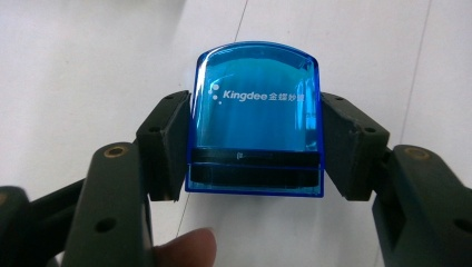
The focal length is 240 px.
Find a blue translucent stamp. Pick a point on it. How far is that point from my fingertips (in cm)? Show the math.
Where the fingertips would meet: at (246, 123), depth ≈ 10.8 cm
Blue translucent stamp: at (256, 151), depth ≈ 9.2 cm
Forward = object depth − fingertip depth = 9.2 − 10.8 = -1.6 cm
Right of the fingertips ≈ 0.3 cm
Down from the fingertips ≈ 1.2 cm
Distance = √(forward² + right² + down²) = √((-1.6)² + 0.3² + 1.2²) = 2.0 cm
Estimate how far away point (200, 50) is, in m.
0.13
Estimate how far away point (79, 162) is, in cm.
12.7
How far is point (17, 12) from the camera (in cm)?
14.1
